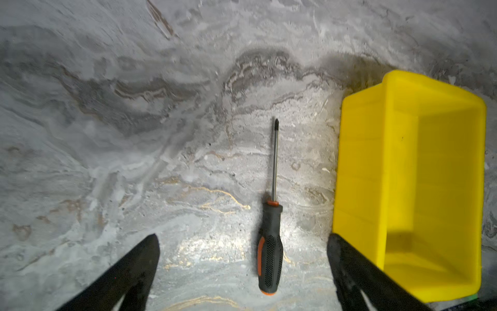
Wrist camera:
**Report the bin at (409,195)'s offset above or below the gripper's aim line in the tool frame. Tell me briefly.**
The gripper should go 4.3 inches down.

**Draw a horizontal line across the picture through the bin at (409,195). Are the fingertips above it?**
No.

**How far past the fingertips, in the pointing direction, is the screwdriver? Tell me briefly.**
That'd be 2.8 inches.

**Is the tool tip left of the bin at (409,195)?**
Yes.

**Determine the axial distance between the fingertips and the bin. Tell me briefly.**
6.5 inches or so.

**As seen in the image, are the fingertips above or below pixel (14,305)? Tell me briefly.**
In the image, the fingertips are above pixel (14,305).

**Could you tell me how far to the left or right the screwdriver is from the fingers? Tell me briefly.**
1.2 inches to the right.

